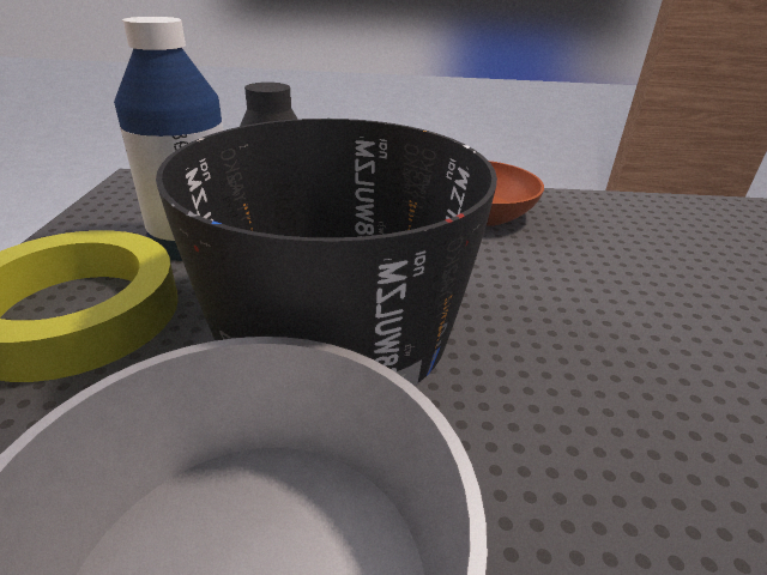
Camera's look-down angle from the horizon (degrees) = 34°
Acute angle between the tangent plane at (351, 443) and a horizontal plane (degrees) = 79°
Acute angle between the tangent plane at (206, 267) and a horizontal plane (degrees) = 83°
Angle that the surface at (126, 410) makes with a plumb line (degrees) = 4°
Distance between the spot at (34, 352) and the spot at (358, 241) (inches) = 6.6 in
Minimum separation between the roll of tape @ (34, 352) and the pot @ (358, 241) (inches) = 1.0 in
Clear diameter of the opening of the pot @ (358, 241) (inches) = 5.7 in
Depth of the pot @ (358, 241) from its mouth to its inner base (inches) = 3.3 in
